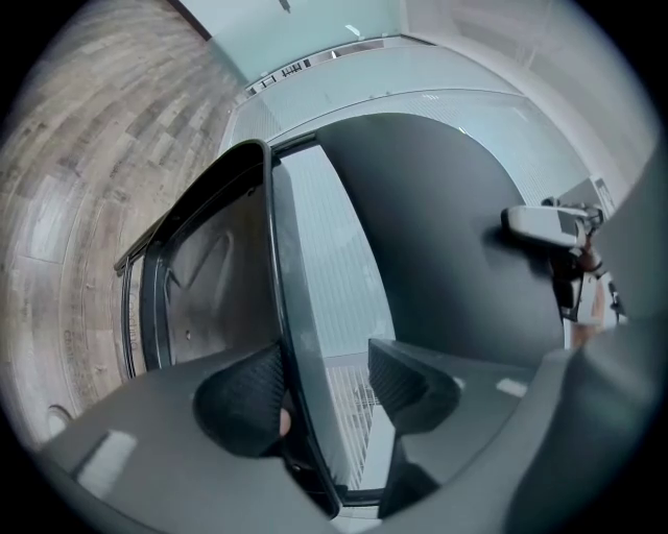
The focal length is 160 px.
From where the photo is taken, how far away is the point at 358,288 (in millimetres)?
460

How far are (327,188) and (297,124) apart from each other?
476 mm

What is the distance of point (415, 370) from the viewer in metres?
0.052

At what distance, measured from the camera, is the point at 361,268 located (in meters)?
0.462

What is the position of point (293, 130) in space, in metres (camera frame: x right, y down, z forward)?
(-0.186, -0.672, 0.629)

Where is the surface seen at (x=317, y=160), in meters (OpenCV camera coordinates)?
(-0.053, -0.420, 0.555)

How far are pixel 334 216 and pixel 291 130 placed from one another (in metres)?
0.575

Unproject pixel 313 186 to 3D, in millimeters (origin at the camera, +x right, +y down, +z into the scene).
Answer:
(-65, -293, 540)

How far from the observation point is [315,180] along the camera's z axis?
540 millimetres

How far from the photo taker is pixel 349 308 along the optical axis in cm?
46.1

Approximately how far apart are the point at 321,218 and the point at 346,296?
26.7 cm

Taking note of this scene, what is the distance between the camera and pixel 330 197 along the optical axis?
0.512 m

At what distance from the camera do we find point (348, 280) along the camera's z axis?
0.469 meters

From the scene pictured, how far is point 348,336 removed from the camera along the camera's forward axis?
453 mm

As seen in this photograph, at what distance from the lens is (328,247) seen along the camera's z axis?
0.495 meters
